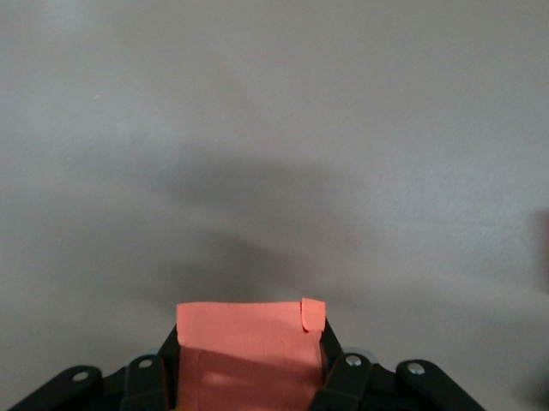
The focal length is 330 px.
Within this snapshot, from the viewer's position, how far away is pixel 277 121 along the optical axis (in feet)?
0.86

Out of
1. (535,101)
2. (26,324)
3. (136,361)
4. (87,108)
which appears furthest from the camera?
(26,324)

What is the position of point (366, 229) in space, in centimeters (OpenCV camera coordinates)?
(6.9, 1.7, 25.6)

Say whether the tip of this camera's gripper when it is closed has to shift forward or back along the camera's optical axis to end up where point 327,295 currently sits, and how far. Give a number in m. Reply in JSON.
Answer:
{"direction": "forward", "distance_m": 0.100}

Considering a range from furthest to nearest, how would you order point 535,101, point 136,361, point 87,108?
point 87,108 > point 535,101 > point 136,361

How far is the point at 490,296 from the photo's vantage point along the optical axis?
0.799ft

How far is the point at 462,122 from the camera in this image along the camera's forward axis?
24.0 centimetres

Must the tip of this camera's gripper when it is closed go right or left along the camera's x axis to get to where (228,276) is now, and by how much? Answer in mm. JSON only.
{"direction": "left", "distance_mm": 29}

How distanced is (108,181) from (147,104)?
76 mm

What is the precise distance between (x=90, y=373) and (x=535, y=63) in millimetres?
312

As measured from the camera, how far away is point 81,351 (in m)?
0.30

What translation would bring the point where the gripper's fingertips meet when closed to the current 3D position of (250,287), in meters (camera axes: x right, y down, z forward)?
(-0.011, 0.007, 0.110)

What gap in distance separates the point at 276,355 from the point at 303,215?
151mm

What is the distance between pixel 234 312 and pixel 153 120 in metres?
0.21

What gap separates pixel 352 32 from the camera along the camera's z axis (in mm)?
249

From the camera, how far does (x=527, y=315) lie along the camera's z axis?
240 mm

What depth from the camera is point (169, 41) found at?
0.27 meters

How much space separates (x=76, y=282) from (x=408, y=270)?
0.945ft

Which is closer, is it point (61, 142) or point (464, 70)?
point (464, 70)

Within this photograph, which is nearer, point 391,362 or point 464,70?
point 464,70

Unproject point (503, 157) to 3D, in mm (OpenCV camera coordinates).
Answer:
(164, -35, 237)

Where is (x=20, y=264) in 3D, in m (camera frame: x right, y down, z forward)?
(-0.241, 0.054, 0.309)

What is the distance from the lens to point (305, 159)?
10.26 inches

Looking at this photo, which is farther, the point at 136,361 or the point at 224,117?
the point at 224,117

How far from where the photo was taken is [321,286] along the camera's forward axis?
10.40 inches

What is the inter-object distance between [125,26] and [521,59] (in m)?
0.31

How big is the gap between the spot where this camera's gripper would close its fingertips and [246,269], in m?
0.11
